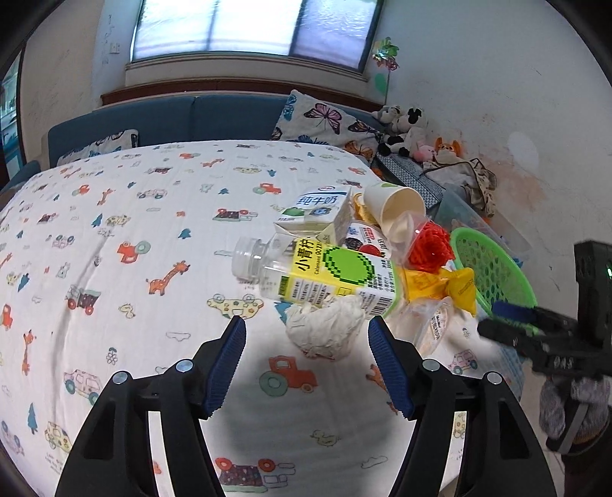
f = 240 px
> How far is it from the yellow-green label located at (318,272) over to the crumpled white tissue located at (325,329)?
5.3 cm
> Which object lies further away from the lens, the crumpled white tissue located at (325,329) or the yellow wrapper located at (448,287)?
the yellow wrapper
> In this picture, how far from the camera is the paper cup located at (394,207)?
26.6 cm
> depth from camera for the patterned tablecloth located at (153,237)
24.1 cm
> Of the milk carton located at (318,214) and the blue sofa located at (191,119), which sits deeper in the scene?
the blue sofa
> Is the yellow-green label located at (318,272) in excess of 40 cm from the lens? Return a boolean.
false
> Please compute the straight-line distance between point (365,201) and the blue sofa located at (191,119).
114.5 cm
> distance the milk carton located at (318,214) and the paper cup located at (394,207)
10.3 cm
